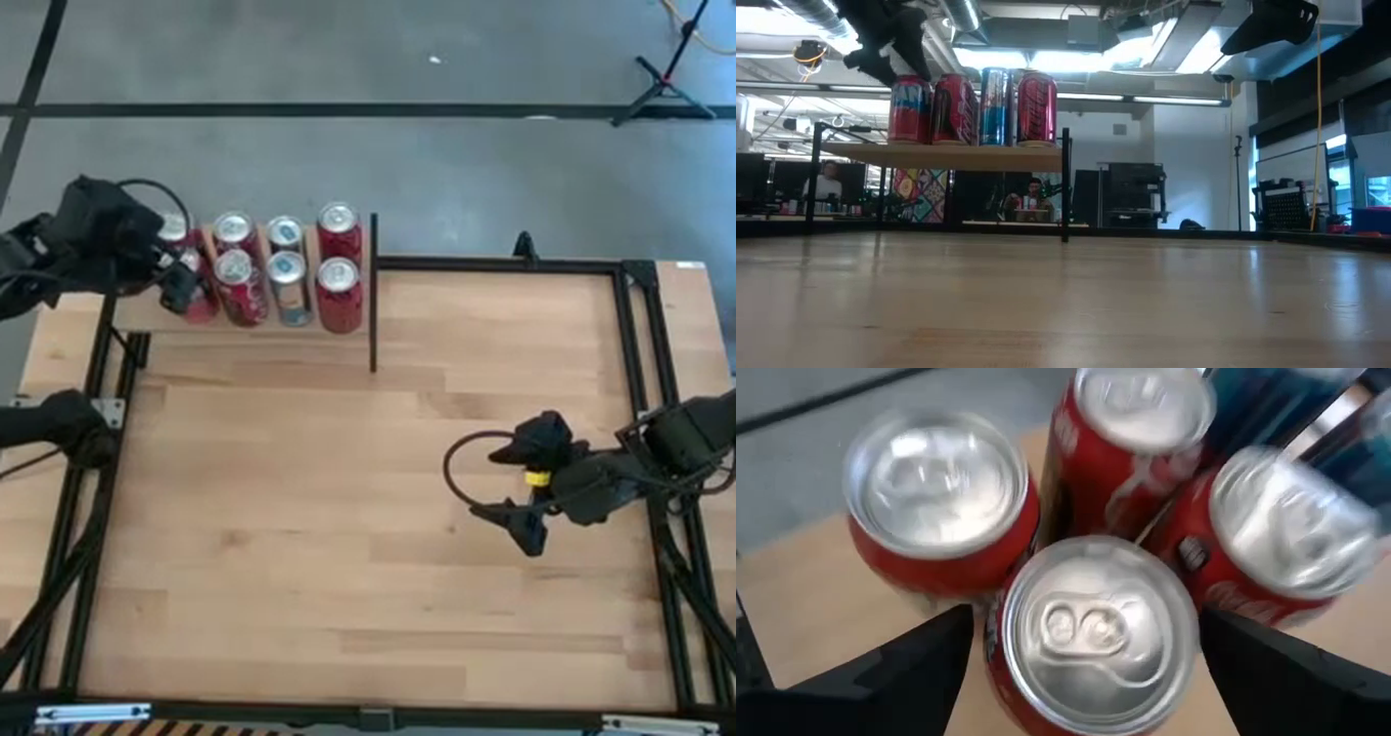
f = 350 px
The camera is separated from the red can at [1092, 634] by 9.1 cm.
Measured sideways from the fingers, the position of the red can at [1092, 634] is 0.1 cm right.
